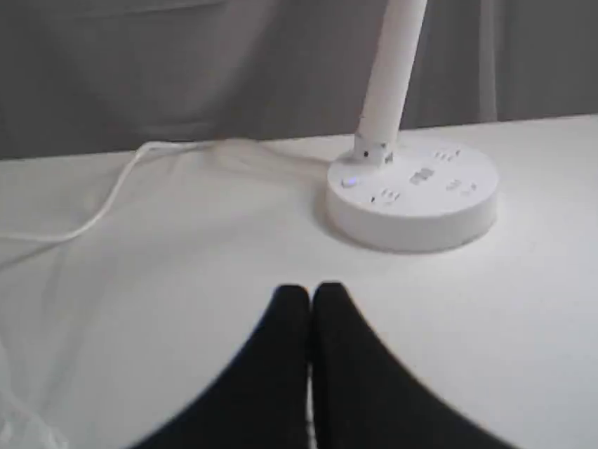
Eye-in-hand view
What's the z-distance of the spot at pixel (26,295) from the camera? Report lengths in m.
approximately 0.486 m
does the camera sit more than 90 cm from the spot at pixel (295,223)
no
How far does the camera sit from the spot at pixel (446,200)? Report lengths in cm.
approximately 50.0 cm
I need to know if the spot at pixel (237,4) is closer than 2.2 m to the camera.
yes
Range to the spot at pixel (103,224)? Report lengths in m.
approximately 0.567 m
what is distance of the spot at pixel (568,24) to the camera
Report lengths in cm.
approximately 119.7 cm
